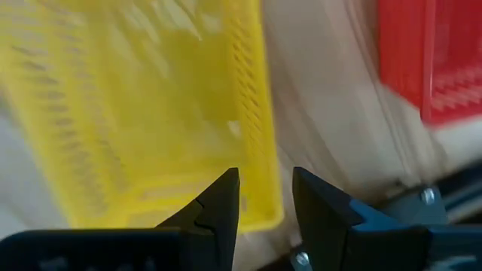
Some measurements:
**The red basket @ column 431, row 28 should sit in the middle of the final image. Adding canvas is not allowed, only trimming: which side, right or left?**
Left

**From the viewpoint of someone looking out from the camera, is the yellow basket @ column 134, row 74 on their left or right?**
Left

